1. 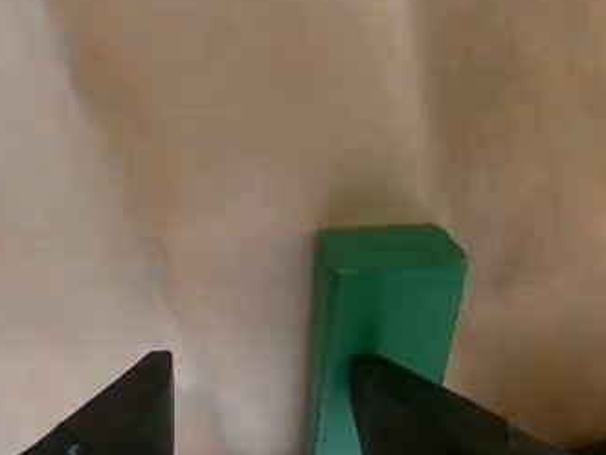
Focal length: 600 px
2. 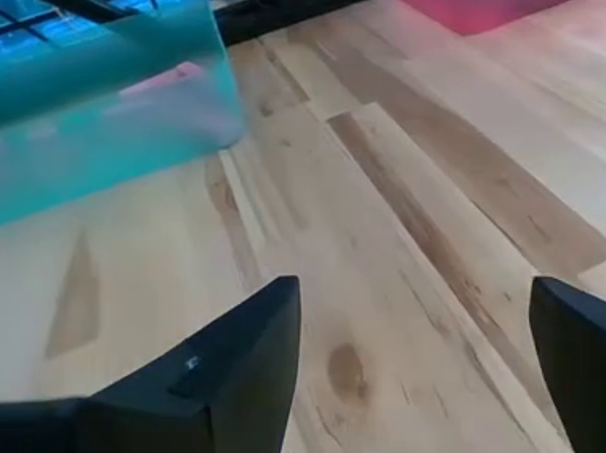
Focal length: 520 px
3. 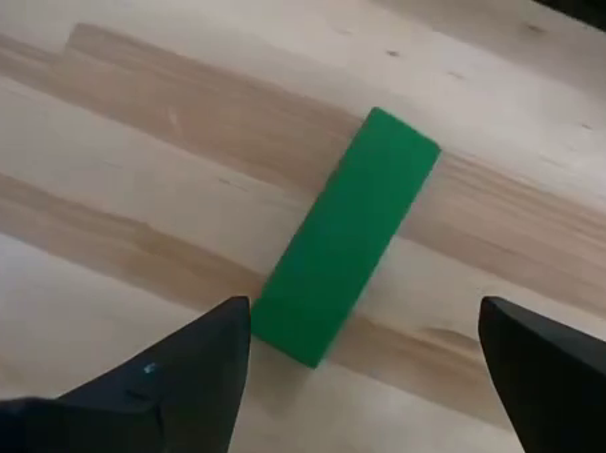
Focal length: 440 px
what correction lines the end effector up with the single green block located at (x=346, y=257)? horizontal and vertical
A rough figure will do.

Left 7 millimetres; up 5 millimetres

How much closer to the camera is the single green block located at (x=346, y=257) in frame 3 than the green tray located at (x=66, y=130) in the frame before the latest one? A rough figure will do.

234 millimetres

